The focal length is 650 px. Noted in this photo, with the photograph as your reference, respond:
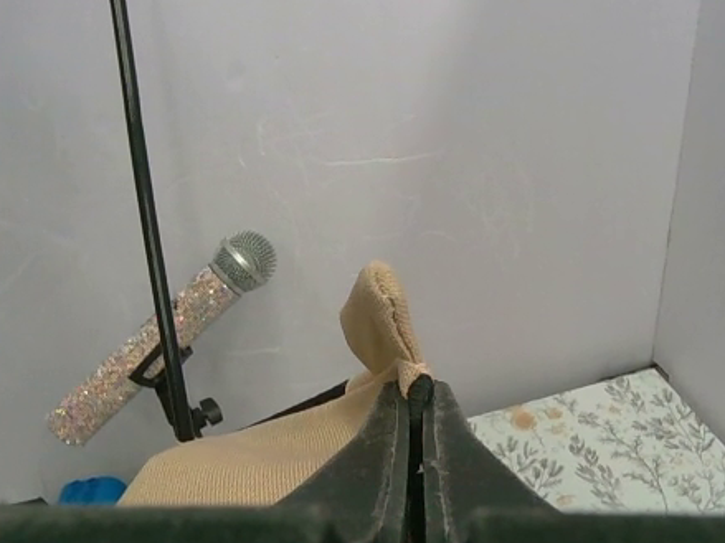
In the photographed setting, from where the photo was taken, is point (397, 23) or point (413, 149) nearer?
point (397, 23)

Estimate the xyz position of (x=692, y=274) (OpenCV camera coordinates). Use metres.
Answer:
(0.363, 0.003, 0.682)

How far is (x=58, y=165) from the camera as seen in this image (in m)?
0.567

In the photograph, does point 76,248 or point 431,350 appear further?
point 431,350

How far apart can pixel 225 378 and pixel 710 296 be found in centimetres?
52.3

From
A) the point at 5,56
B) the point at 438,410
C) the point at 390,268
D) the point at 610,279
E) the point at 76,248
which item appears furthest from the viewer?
the point at 610,279

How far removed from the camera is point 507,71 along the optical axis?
587 millimetres

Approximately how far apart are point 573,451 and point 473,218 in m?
0.279

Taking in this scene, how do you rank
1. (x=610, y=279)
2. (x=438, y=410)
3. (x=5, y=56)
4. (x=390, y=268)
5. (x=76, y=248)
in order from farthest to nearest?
(x=610, y=279) → (x=390, y=268) → (x=76, y=248) → (x=5, y=56) → (x=438, y=410)

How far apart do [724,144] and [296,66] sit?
403 mm

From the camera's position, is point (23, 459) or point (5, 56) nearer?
point (5, 56)

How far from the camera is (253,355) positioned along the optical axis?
2.259 feet

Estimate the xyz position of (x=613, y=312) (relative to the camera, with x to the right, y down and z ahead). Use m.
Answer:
(0.300, 0.049, 0.749)

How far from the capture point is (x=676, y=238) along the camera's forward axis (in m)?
0.699

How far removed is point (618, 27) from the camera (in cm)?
58.4

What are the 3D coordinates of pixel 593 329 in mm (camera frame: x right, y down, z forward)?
(278, 69, 755)

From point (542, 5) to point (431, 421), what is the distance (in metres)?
0.540

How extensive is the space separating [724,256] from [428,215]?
30.3 cm

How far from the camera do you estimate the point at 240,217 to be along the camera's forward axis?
2.010 feet

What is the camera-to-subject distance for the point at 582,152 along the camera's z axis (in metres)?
0.640

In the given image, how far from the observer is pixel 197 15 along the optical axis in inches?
20.80

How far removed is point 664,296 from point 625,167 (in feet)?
0.608

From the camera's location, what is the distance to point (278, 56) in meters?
0.551
